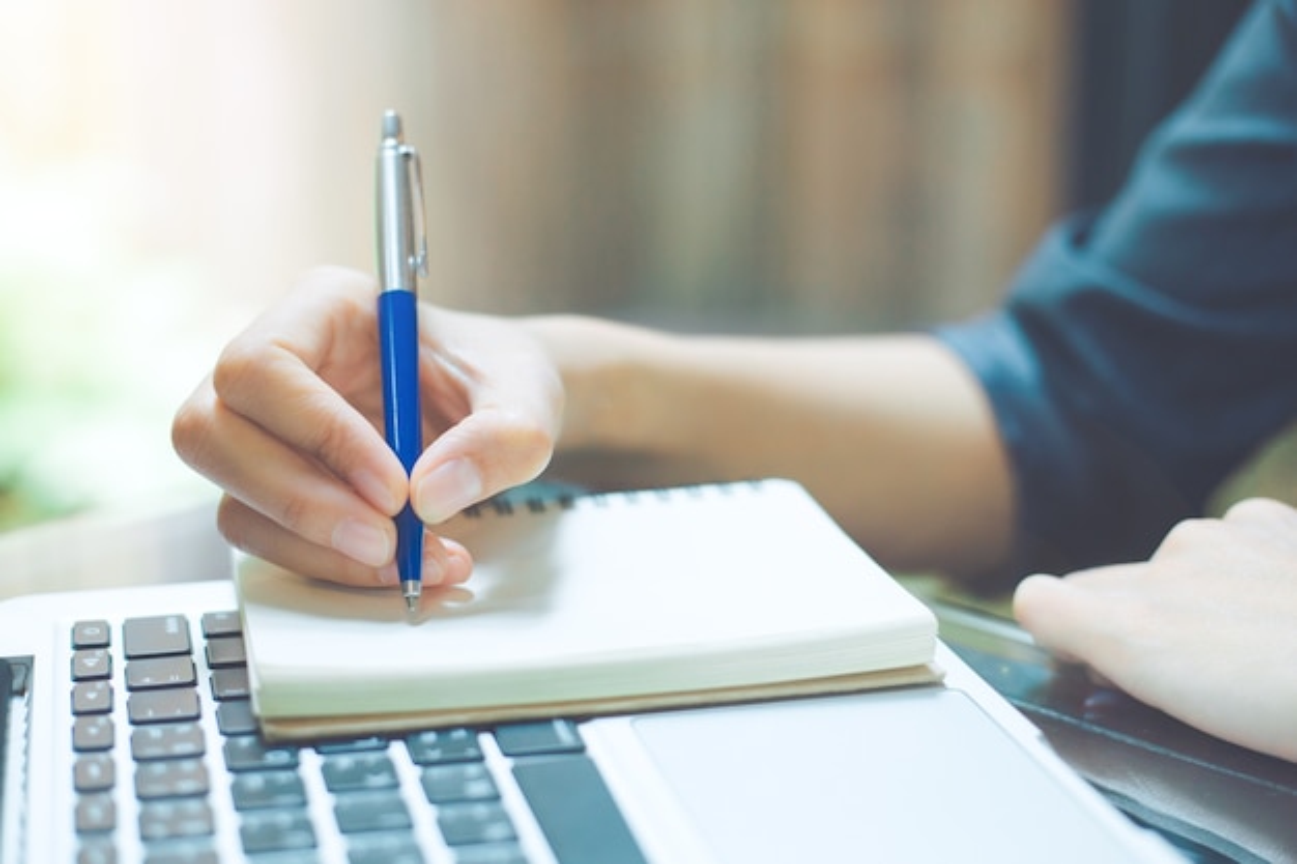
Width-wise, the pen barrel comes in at 0.9 centimetres.
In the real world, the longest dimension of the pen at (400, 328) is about 13.2 centimetres.
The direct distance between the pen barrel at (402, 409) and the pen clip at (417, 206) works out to 7.2 centimetres.
